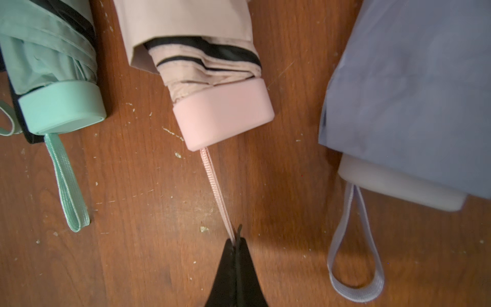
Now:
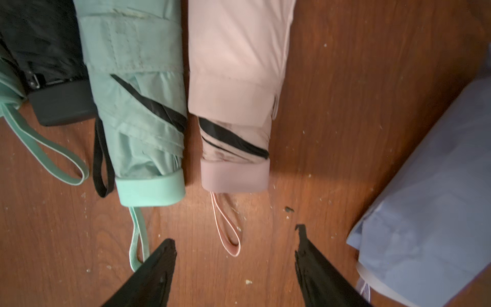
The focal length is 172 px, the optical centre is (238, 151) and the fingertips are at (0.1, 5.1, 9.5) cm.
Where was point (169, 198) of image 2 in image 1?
[76, 109]
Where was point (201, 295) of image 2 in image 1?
[152, 256]
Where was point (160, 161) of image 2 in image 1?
[55, 65]
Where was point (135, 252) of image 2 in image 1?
[68, 205]
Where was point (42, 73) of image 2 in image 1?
out of view
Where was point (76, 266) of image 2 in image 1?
[27, 238]
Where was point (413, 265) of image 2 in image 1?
[401, 104]
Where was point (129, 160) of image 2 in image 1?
[28, 74]
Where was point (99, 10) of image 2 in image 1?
out of view
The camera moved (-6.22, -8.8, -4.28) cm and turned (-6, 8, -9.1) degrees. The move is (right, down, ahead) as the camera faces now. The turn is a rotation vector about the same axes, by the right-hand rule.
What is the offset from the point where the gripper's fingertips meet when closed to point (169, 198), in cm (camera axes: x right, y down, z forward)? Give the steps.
In image 1: (76, 109)
Lens distortion: small
Corrected for the turn = (76, 109) rotated by (6, -8, 9.1) degrees = (27, 47)
Parallax in y = 47 - 198 = -151 px
Pixels from centre = 47 - 151 = -104 px
Depth = (focal length * move down - pixels from centre * move ahead) / parallax = (172 * (-8.8) - (-104) * (-4.28)) / (-151) = (-1513.6 - 445.12) / (-151) = -1958.72 / (-151) = 13.0 cm
Right of the camera ~ -5.2 cm
Down from the camera ~ 3.3 cm
From the fingertips = (right, down, depth) - fingertips = (-5.2, 3.3, 13.0) - (0.1, 5.1, 9.5) = (-5.3, -1.8, 3.5) cm
Between the fingers? no
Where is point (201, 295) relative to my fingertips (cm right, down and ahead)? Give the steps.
In image 1: (152, 256)
Lens distortion: small
Corrected for the turn = (152, 256) rotated by (6, -8, 9.1) degrees = (110, 224)
Parallax in x = 110 - 201 = -91 px
Pixels from centre = 110 - 238 = -128 px
Depth = (focal length * move right - pixels from centre * move ahead) / parallax = (172 * (-6.22) - (-128) * (-4.28)) / (-91) = (-1069.84 - 547.84) / (-91) = -1617.68 / (-91) = 17.8 cm
Right of the camera ~ -3.9 cm
Down from the camera ~ 13.9 cm
From the fingertips = (right, down, depth) - fingertips = (-3.9, 13.9, 17.8) - (0.1, 5.1, 9.5) = (-4.0, 8.8, 8.3) cm
Between the fingers? no
